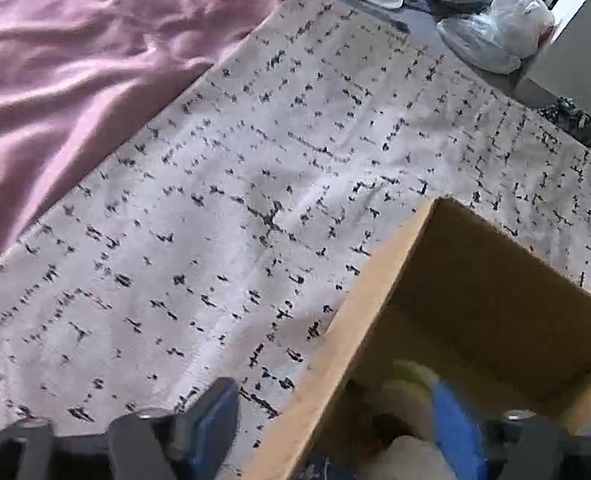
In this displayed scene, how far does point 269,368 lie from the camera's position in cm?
29.9

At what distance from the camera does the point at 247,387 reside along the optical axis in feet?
0.943

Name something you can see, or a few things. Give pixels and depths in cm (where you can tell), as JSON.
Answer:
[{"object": "open cardboard box", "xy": [503, 282], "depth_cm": 29.8}, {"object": "patterned bedspread", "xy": [212, 222], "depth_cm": 35.1}, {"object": "round green-and-cream plush", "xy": [410, 382]}]

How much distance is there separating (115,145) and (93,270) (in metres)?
0.106

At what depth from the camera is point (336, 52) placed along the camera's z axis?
1.655ft

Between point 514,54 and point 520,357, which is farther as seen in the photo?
point 514,54

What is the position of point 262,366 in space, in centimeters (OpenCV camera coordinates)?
(-1.8, 6.9, 29.9)

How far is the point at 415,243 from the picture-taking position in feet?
0.845

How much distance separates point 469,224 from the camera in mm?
288

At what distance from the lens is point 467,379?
33.1 centimetres

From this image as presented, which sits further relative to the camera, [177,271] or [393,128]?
[393,128]

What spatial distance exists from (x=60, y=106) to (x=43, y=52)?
70 mm

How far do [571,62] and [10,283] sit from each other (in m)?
1.482

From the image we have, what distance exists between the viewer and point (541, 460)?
0.261 ft

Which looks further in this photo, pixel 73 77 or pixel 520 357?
pixel 73 77

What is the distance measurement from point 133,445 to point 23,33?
43.1 cm

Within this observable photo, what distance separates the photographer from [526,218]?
0.453m

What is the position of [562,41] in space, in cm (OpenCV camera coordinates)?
(70.8, -54.4, 130.3)
